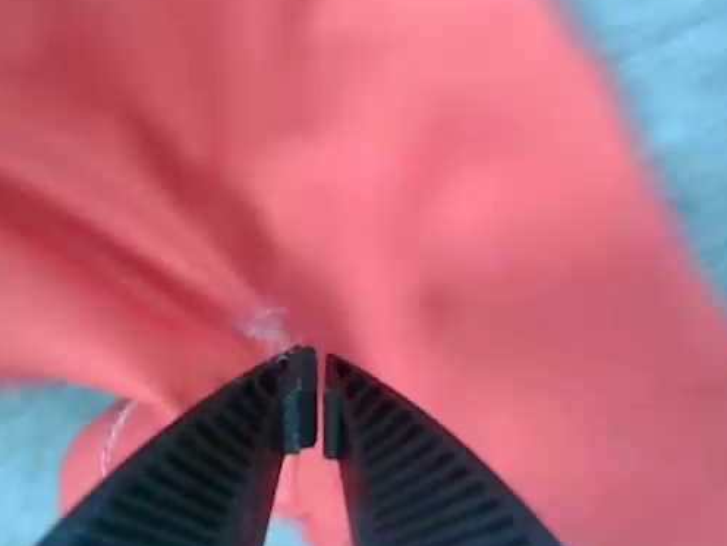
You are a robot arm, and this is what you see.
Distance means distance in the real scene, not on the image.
the spot at x=478, y=251 → the spot at x=145, y=170 length: 8.2 cm
which nearer the spot at x=478, y=251 vs the spot at x=244, y=388: The spot at x=244, y=388
3D dist the spot at x=145, y=473 to the spot at x=277, y=40: 9.1 cm
the spot at x=145, y=473 depth from viewpoint: 9.4 cm
